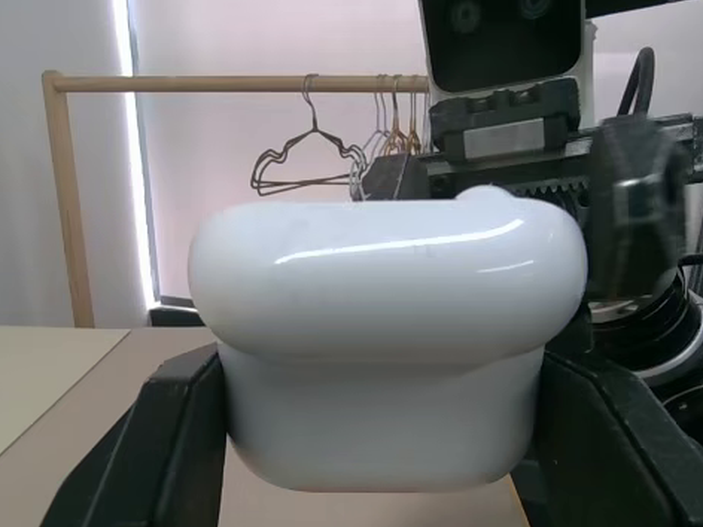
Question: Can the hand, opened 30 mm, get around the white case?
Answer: nope

